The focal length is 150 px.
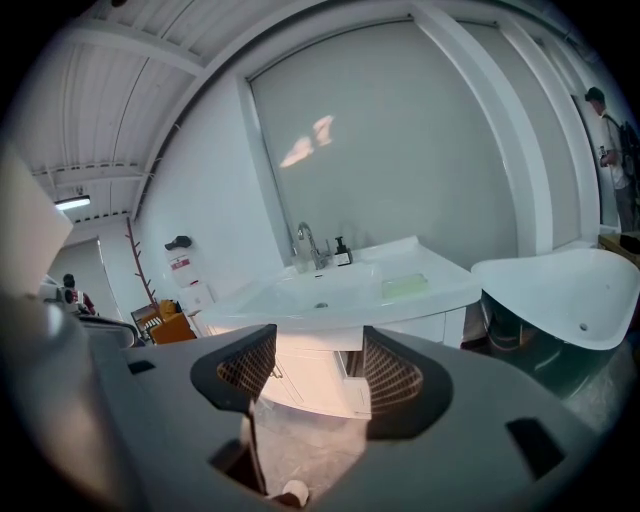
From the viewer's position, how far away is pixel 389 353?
0.071 metres

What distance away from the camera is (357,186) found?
32.97 inches

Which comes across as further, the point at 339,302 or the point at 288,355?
the point at 339,302

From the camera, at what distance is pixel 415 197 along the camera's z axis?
2.428 feet

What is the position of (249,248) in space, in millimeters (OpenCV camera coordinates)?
(-509, -41, 1021)

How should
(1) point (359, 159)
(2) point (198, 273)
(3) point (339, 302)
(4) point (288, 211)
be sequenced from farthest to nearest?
1. (2) point (198, 273)
2. (4) point (288, 211)
3. (1) point (359, 159)
4. (3) point (339, 302)

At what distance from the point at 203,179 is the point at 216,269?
0.832 meters

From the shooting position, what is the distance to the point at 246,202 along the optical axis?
94.0 cm

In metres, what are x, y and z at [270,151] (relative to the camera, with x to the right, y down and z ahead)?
(-0.373, -0.765, 0.968)

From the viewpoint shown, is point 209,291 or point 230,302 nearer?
point 230,302

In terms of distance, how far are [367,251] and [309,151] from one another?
741 mm

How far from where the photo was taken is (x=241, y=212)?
0.975m

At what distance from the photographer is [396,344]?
0.075 metres

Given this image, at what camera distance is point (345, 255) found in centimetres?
71.2

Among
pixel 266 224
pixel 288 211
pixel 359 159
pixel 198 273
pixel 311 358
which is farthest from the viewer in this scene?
pixel 198 273

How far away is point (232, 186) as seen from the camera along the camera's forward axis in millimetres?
955

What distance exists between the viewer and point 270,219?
926 mm

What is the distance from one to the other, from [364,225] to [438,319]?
679 mm

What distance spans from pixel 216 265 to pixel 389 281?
1410 millimetres

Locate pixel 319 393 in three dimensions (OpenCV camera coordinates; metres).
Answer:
(-0.005, 0.564, 0.482)

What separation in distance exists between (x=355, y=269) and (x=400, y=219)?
1.353ft

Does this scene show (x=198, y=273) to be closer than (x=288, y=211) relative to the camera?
No

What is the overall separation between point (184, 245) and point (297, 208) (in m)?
1.301
